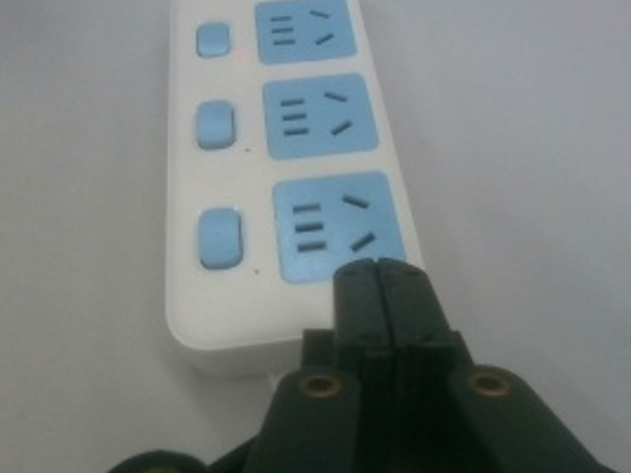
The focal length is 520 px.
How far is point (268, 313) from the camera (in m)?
0.135
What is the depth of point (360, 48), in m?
0.180
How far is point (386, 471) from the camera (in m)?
0.080
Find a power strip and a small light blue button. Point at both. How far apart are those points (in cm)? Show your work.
Power strip: at (287, 197), depth ≈ 15.1 cm
Small light blue button: at (220, 244), depth ≈ 14.2 cm
Difference in the image plane ≈ 2.3 cm
Depth difference = 15.1 - 14.2 = 0.9 cm
Straight-line distance = √(difference in the image plane² + depth difference²) = √(2.3² + 0.9²) = 2.5 cm
